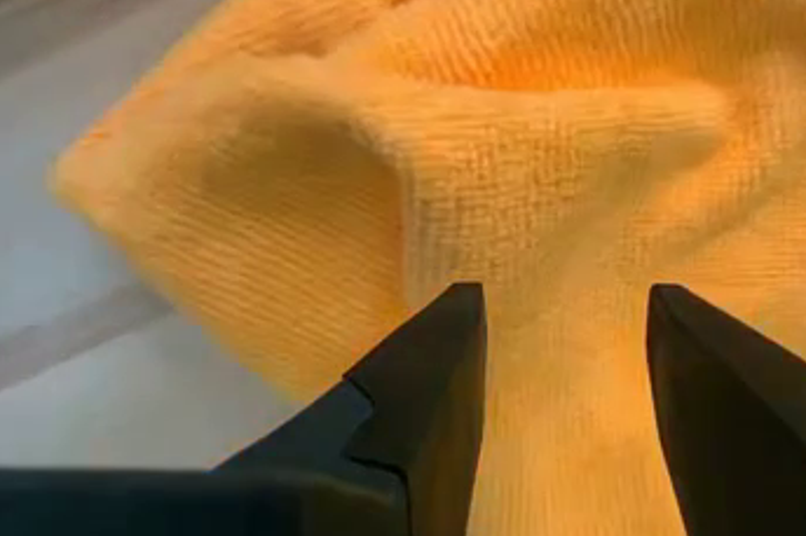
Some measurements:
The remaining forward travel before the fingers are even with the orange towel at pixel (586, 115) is 1.9 cm.
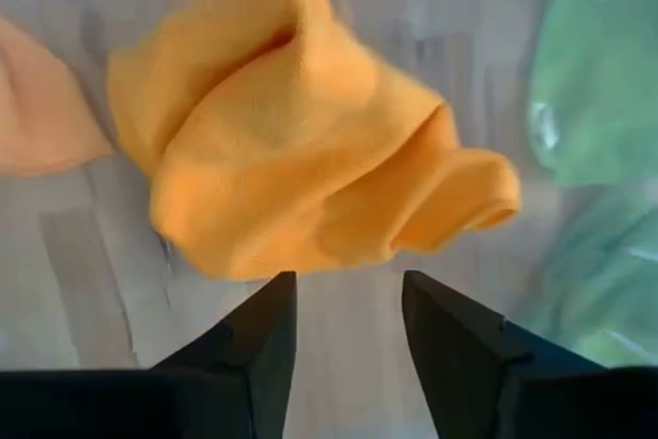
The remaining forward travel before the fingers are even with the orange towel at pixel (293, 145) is 8.9 cm.
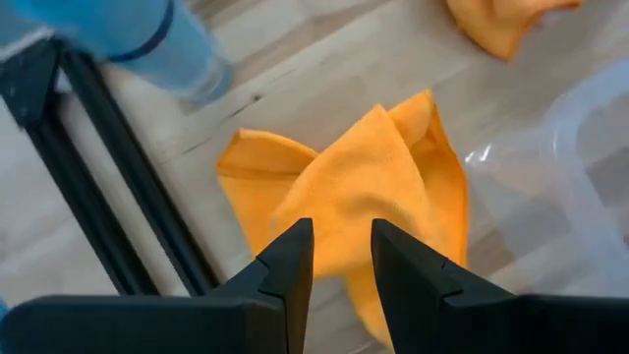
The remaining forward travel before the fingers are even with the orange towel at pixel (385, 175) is 12.0 cm.
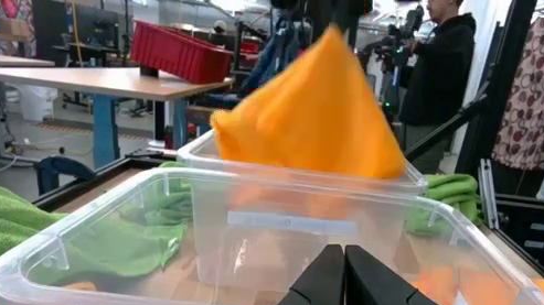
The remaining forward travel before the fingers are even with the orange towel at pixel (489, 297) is 8.2 cm.
